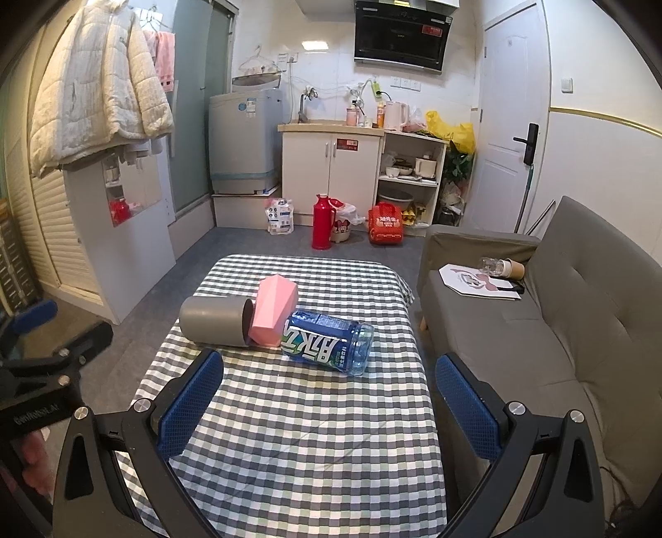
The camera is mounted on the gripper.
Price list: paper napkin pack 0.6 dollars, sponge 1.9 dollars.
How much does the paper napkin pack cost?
0.6 dollars
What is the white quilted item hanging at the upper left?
A padded jacket
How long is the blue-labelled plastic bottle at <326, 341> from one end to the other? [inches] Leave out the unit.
4.3
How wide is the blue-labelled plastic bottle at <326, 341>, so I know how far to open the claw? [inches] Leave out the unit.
2.5
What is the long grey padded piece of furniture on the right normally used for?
Sitting on
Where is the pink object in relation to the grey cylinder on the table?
The pink object is right next to the grey cylinder, on its right side.
